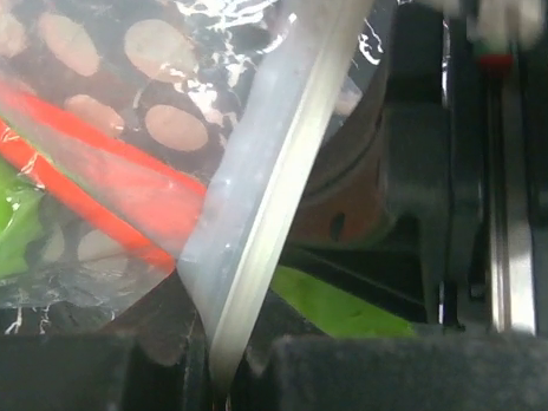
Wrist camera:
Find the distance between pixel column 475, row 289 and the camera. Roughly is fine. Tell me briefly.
Around 12 centimeters.

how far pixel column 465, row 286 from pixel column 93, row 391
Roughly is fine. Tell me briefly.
Best guess: 10 centimeters.

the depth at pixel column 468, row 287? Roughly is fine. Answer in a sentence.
The camera is 12 centimeters from pixel column 468, row 287.

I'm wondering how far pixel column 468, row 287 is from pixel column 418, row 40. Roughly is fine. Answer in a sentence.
The distance is about 6 centimeters.

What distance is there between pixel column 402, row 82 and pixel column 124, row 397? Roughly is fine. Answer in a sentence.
My estimate is 9 centimeters.

